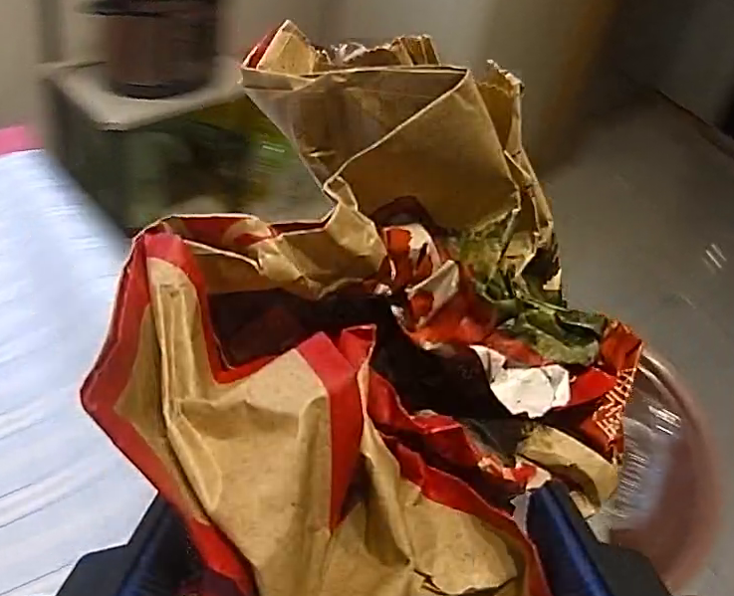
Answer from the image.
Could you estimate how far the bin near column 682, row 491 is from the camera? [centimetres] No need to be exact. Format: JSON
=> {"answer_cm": 40}
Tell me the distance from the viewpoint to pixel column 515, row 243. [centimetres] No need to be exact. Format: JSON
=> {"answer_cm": 14}
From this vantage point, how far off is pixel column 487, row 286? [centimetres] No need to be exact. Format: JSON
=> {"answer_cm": 12}
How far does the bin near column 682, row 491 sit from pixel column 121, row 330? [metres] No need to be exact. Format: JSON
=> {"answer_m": 0.44}
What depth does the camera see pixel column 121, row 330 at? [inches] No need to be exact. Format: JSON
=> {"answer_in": 3}
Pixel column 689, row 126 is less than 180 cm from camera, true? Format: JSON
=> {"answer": false}
